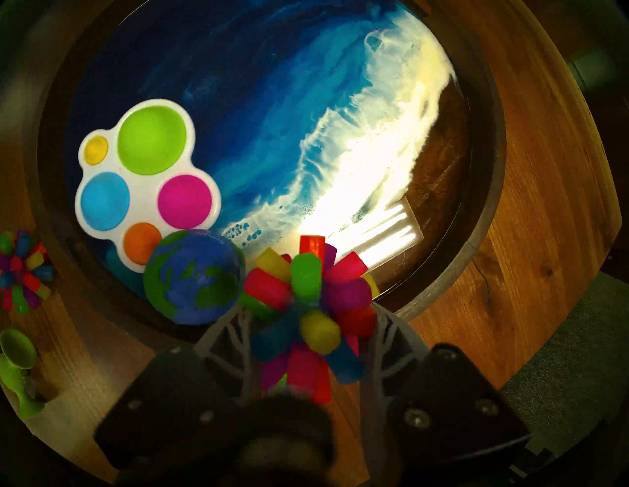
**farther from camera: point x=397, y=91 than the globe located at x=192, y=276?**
yes

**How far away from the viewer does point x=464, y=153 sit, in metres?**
Somewhere near 0.223 metres.

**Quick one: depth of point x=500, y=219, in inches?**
9.7 inches from the camera.

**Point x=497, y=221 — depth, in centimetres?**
24.6 centimetres.

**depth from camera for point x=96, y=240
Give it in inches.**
Somewhere near 6.8 inches.

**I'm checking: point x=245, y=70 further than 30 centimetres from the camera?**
no

